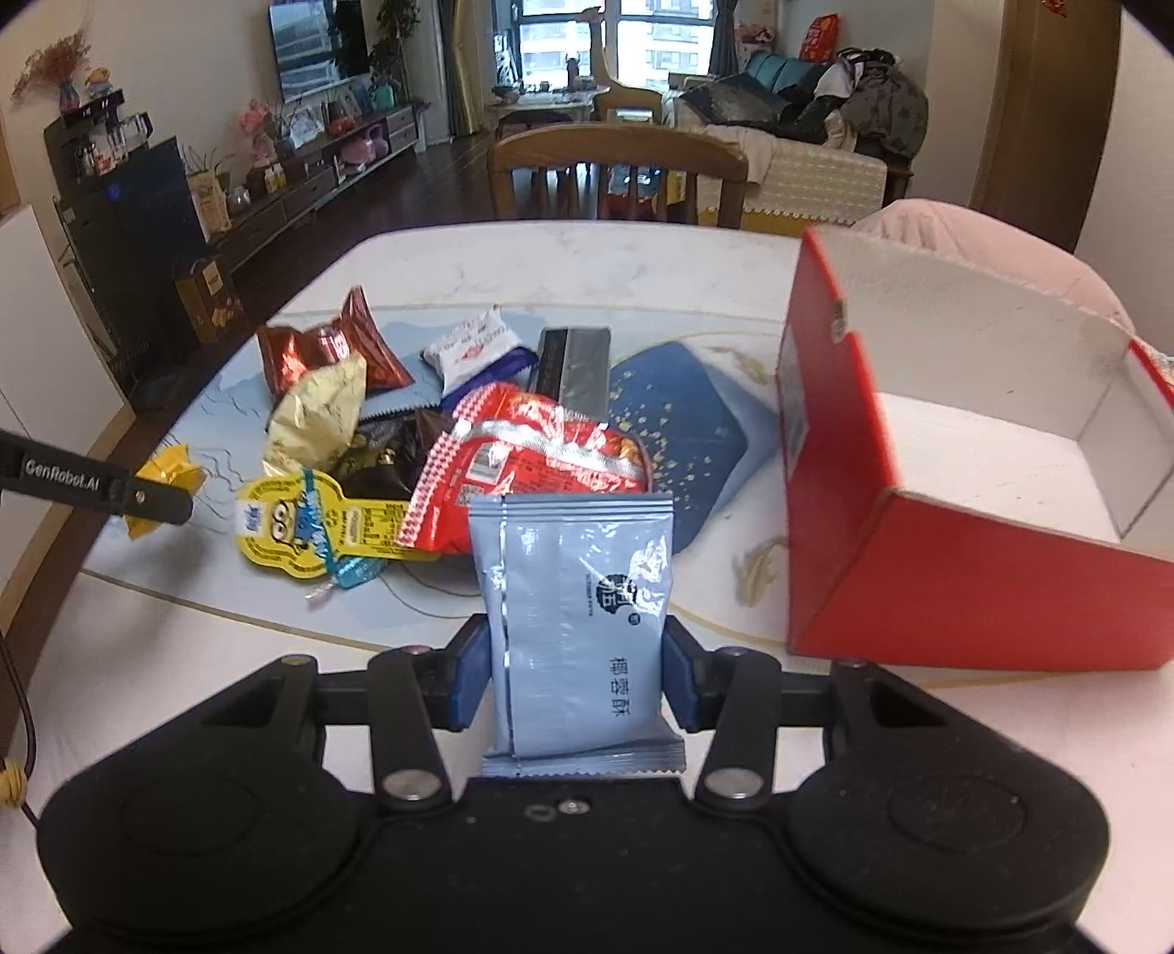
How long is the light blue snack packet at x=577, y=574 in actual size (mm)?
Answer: Around 70 millimeters
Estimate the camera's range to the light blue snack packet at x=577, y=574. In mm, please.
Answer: Around 136 millimeters
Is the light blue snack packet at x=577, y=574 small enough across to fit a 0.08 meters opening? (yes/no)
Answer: Yes
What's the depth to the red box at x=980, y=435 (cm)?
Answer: Around 30.3 centimeters
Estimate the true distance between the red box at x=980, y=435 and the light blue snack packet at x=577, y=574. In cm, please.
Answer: Around 33.3 centimeters
